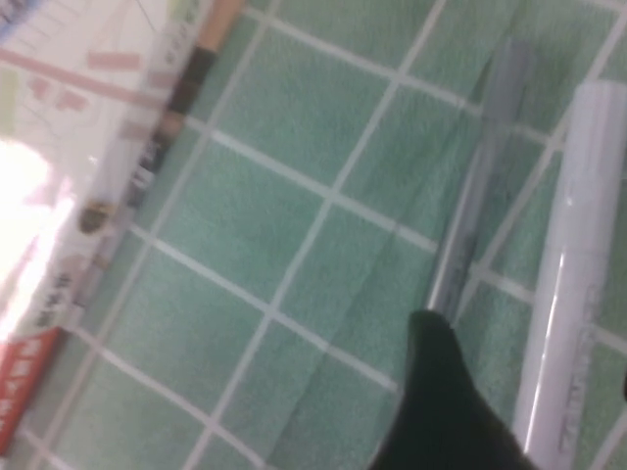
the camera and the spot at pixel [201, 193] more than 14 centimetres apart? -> Yes.
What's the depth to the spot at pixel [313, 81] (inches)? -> Somewhere near 7.3 inches.
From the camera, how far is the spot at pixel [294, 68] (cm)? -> 18.8 centimetres, roughly.
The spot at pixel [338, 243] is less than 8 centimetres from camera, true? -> No.
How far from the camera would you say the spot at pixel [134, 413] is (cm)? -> The spot at pixel [134, 413] sits about 19.0 centimetres away.
